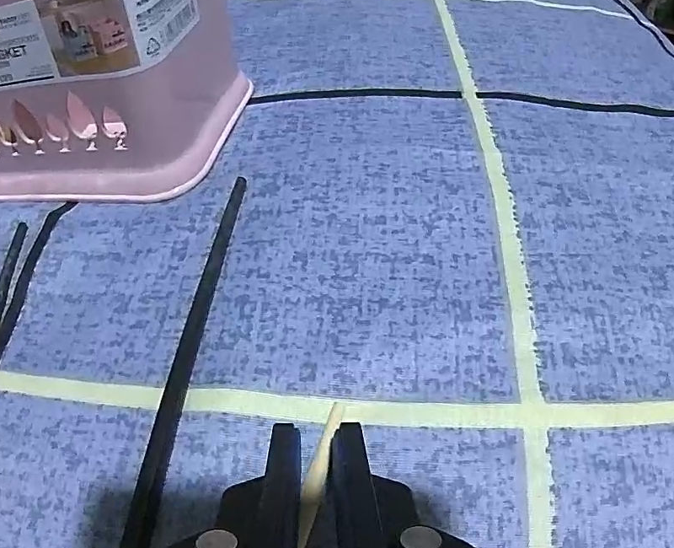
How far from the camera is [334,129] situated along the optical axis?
210 millimetres

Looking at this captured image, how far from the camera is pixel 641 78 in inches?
9.56

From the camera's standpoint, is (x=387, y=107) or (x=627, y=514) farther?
(x=387, y=107)

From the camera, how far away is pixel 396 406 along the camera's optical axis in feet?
0.429

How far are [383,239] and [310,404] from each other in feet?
0.202

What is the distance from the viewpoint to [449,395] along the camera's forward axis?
0.433 ft

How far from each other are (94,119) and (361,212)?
0.103 metres

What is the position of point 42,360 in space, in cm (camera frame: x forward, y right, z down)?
(14.4, -9.3, 2.6)

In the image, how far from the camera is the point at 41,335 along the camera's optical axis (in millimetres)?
150

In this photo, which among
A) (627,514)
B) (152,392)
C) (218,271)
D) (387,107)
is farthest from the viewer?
(387,107)

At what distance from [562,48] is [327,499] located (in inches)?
10.84

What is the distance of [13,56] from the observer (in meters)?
0.148

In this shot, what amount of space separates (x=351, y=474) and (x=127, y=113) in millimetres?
141

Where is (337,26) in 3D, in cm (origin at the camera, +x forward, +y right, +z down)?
(28.5, 0.2, -14.8)

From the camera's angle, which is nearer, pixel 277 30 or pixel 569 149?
pixel 569 149

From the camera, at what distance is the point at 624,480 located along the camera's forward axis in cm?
11.2

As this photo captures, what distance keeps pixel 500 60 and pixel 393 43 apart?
5.9 centimetres

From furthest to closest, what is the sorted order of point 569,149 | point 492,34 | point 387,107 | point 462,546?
1. point 492,34
2. point 387,107
3. point 569,149
4. point 462,546

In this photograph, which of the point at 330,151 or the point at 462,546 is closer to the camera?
the point at 462,546

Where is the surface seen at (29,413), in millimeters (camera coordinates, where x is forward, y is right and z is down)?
(132, -92, 41)

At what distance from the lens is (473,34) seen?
0.905ft

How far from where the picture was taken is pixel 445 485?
0.117 m

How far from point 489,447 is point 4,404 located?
0.468 ft
